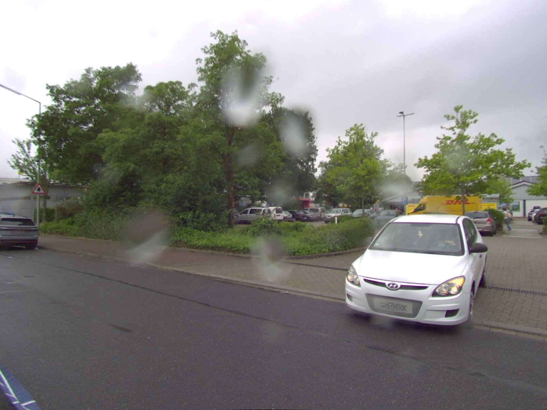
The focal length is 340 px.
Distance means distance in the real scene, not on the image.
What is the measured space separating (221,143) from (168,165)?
432cm

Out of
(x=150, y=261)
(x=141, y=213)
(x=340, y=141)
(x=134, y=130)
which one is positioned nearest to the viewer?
(x=150, y=261)

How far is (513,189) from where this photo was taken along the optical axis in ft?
190

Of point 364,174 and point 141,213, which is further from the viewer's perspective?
point 364,174

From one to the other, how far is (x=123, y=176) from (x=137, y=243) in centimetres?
307

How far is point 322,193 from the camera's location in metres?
56.0

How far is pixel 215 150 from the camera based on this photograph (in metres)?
14.8

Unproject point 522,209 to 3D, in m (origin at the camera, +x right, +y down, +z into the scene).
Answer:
(41.53, 0.74, 57.16)

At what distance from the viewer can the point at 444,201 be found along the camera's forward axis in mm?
33827

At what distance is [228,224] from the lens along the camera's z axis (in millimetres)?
15342

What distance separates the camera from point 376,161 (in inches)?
1077

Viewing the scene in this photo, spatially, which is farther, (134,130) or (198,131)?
(134,130)

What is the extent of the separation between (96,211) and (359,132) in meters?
21.2

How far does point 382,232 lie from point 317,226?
567 cm

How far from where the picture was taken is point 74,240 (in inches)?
737

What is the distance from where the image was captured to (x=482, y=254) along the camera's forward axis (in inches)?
222

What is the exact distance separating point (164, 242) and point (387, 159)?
20.4 metres

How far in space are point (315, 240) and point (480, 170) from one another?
706 inches

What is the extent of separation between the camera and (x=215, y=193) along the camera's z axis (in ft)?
53.2

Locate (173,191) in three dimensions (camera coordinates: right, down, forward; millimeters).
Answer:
(-4159, -544, 14083)

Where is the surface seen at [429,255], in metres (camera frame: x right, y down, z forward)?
(2.31, 0.73, 5.08)

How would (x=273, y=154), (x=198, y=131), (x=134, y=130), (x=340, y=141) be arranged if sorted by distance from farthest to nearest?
1. (x=340, y=141)
2. (x=134, y=130)
3. (x=273, y=154)
4. (x=198, y=131)

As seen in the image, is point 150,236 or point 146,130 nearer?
point 150,236
